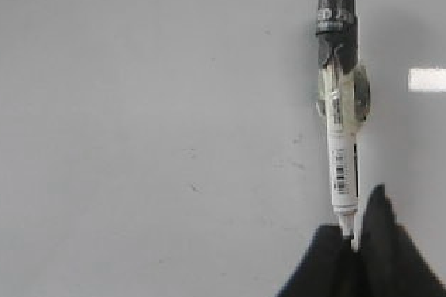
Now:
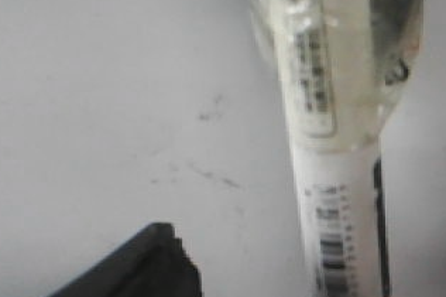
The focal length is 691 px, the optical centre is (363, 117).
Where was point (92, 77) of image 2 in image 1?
[258, 126]
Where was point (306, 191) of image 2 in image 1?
[332, 151]
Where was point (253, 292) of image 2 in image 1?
[307, 214]
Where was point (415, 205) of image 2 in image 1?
[369, 177]
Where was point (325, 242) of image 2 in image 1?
[337, 168]
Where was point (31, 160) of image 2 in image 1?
[231, 157]
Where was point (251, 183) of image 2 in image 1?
[309, 167]
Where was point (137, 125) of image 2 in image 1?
[271, 144]
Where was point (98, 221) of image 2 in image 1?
[251, 182]
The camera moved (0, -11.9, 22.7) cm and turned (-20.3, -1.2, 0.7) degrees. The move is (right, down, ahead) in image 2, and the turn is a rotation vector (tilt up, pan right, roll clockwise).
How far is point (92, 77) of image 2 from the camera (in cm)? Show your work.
Match in image 1: (258, 126)
Lens distortion: small
Corrected for the turn = (258, 126) rotated by (20.3, 1.2, -0.7) degrees = (266, -127)
Shift in y = -127 - 77 = -204 px
Pixels from centre = -127 - 117 = -244 px
Depth = (focal length * move down - pixels from centre * move ahead) / shift = (691 * (-11.9) - (-244) * 22.7) / (-204) = (-8222.9 - (-5538.8)) / (-204) = -2684.1 / (-204) = 13.2 cm
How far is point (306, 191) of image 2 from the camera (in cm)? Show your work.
Match in image 1: (332, 151)
Lens distortion: small
Corrected for the turn = (332, 151) rotated by (20.3, 1.2, -0.7) degrees = (344, -100)
Shift in y = -100 - 191 = -291 px
Pixels from centre = -100 - 117 = -217 px
Depth = (focal length * move down - pixels from centre * move ahead) / shift = (691 * (-11.9) - (-217) * 22.7) / (-291) = (-8222.9 - (-4925.9)) / (-291) = -3297 / (-291) = 11.3 cm
